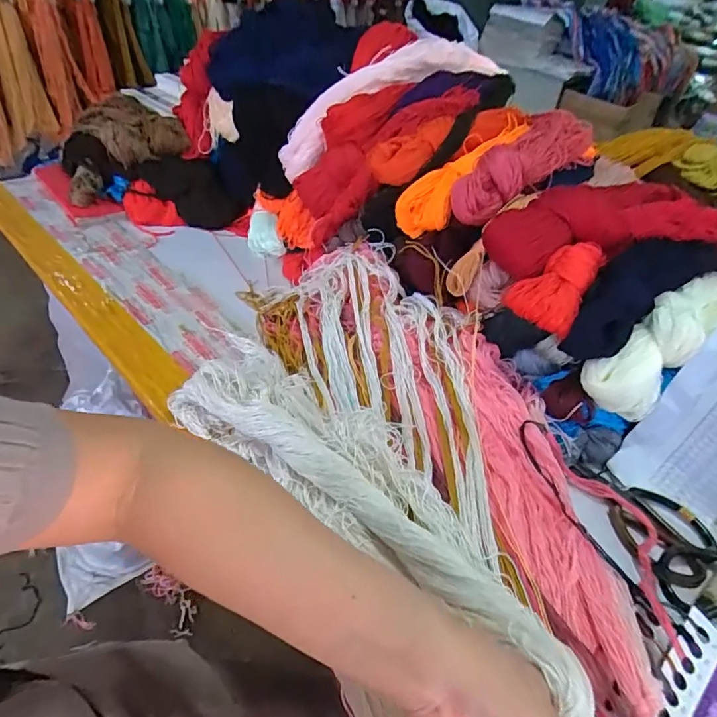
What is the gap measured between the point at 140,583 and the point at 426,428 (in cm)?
81.7

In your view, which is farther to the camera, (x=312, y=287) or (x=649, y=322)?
(x=312, y=287)

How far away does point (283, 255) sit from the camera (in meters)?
0.868

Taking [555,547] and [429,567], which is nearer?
[429,567]

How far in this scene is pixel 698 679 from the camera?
32.5cm

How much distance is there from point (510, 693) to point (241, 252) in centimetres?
81.7

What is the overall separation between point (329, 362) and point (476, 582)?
0.343 m

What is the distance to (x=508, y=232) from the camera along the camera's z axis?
1.898 feet

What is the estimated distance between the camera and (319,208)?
2.624ft

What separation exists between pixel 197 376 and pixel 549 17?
2.360 meters

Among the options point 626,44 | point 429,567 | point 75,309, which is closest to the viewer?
point 429,567

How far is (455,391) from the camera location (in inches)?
22.54

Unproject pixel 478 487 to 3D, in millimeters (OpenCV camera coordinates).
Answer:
(118, 127, 465)

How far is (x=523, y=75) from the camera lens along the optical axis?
1.977 metres

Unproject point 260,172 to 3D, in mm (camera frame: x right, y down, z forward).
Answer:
(-209, -394, 1000)

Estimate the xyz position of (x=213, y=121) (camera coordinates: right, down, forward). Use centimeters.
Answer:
(-27.1, -44.3, 88.3)

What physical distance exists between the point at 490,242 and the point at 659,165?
56.0cm

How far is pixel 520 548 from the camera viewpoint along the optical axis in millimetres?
415

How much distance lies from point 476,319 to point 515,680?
0.426m

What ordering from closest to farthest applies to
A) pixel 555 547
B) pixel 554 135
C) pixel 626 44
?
pixel 555 547 → pixel 554 135 → pixel 626 44

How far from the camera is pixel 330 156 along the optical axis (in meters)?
0.773

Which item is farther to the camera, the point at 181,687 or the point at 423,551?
the point at 181,687

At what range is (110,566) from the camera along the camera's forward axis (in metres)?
1.006
